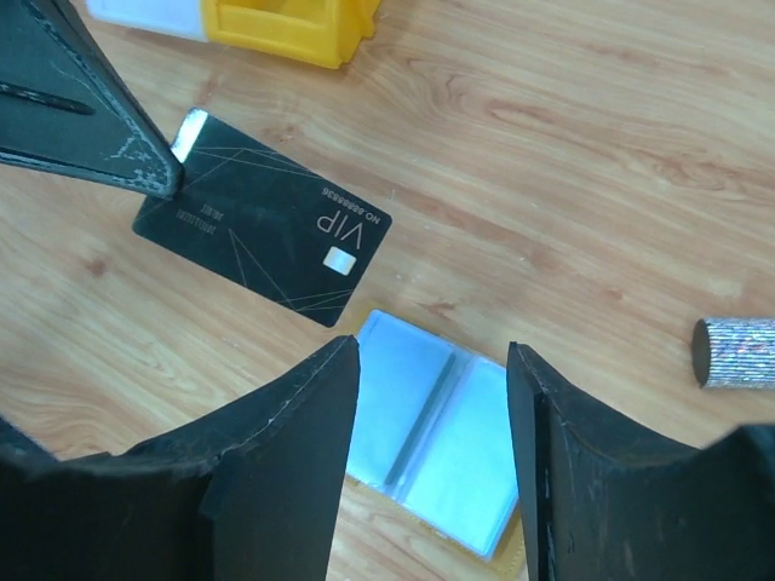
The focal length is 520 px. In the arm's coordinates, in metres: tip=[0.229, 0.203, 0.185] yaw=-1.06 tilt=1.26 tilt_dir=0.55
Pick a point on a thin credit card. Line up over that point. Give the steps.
Thin credit card: at (258, 218)
Spot straight below the gripper: (479, 422)
Gap right in the image ~ -0.073 m
Gap up in the image ~ 0.060 m
Image right, in the arm's axes = (cos(yaw), sin(yaw)) = (cos(-1.06), sin(-1.06)) = (0.489, -0.872)
Image up, in the arm's axes = (-sin(yaw), cos(yaw)) = (0.872, 0.489)
Move = gap right * image right + gap up * image up = -0.073 * (0.489, -0.872) + 0.060 * (0.872, 0.489) = (0.017, 0.093) m
New position = tip + move = (0.229, 0.203) + (0.017, 0.093) = (0.246, 0.296) m
Length of the move = sqrt(0.017**2 + 0.093**2) = 0.095 m
Already lined up (within 0.02 m)? 0.095 >= 0.02, so no
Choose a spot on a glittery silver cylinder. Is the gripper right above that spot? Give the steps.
Glittery silver cylinder: at (753, 354)
Spot straight below the gripper: (479, 422)
Gap right in the image ~ 0.145 m
Gap up in the image ~ 0.029 m
Image right, in the arm's axes = (cos(yaw), sin(yaw)) = (cos(-1.06), sin(-1.06)) = (0.489, -0.872)
Image up, in the arm's axes = (-sin(yaw), cos(yaw)) = (0.872, 0.489)
Move = gap right * image right + gap up * image up = 0.145 * (0.489, -0.872) + 0.029 * (0.872, 0.489) = (0.096, -0.112) m
New position = tip + move = (0.229, 0.203) + (0.096, -0.112) = (0.325, 0.091) m
Length of the move = sqrt(0.096**2 + (-0.112)**2) = 0.148 m
Lined up (within 0.02 m)? 0.148 >= 0.02, so no
